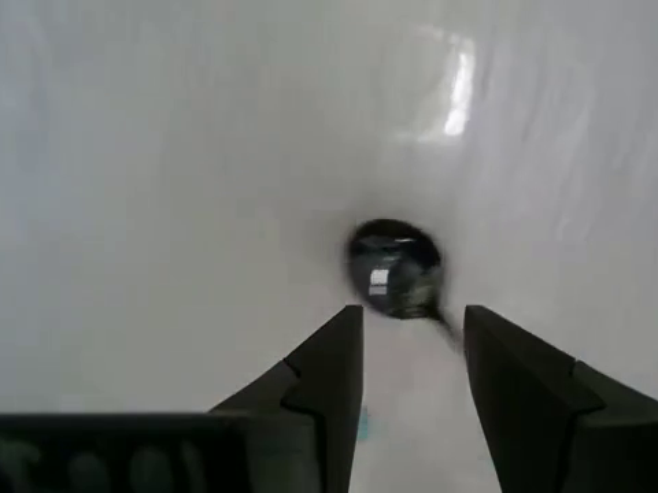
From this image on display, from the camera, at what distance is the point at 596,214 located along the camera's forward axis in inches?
7.03

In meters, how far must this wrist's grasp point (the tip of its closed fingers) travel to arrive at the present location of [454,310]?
0.088

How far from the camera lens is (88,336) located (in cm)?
18.9

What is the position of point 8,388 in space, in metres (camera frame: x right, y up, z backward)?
(-0.129, -0.058, -0.193)

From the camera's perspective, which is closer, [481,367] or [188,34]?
[481,367]

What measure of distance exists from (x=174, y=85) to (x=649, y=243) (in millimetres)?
203

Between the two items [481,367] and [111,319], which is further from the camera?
[111,319]

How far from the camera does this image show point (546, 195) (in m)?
0.176

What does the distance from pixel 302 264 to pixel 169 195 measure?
0.187 feet

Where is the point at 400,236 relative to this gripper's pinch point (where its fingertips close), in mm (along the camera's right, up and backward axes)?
(7, 24, -68)

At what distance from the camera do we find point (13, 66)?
167 millimetres

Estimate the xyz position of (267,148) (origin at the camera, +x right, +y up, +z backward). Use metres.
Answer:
(-0.023, 0.037, -0.173)

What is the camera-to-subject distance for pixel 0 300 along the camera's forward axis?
0.185 m

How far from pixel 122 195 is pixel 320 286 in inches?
3.26

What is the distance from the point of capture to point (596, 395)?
0.061 metres

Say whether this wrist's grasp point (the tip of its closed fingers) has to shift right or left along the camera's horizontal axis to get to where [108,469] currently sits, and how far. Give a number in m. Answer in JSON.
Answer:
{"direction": "left", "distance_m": 0.039}

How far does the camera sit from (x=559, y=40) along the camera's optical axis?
0.541 feet

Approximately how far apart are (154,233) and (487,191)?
133 mm

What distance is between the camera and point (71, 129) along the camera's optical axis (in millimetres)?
172

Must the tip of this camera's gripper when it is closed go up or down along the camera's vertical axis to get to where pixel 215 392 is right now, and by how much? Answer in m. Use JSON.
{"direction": "down", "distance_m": 0.043}

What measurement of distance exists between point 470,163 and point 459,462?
0.139 m

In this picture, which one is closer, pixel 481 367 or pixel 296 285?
pixel 481 367

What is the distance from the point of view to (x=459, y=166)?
176 millimetres

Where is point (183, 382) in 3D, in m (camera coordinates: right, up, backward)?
(-0.061, -0.057, -0.194)

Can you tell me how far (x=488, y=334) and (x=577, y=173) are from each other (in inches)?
4.84
